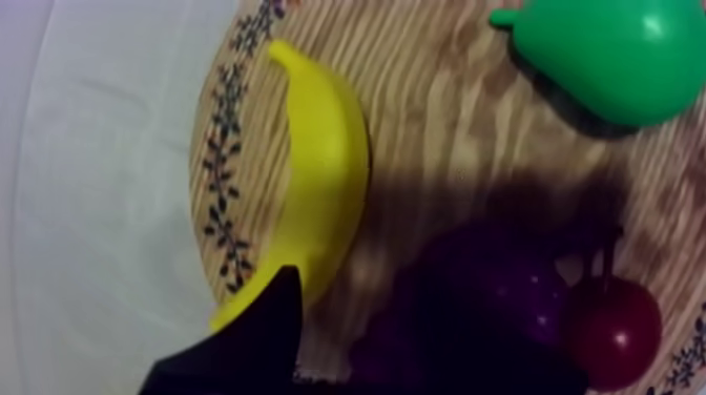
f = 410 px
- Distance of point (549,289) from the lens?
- Point (549,289) is at a depth of 0.144 meters.
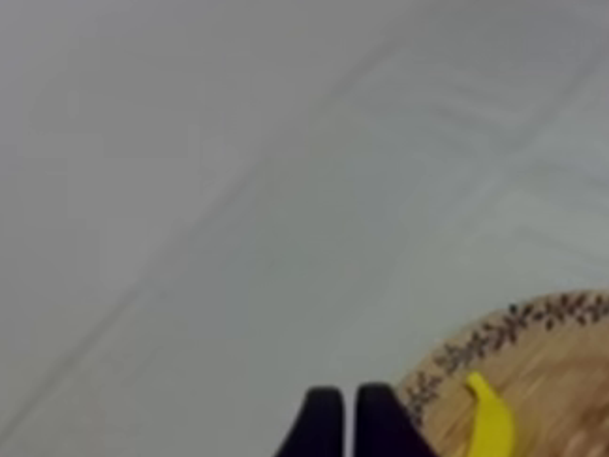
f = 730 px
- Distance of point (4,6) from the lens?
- Point (4,6) is at a depth of 0.521 meters.
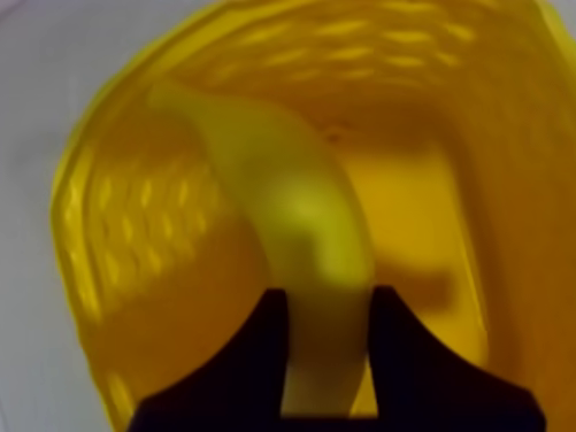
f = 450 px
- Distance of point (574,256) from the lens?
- Point (574,256) is at a depth of 0.129 meters.
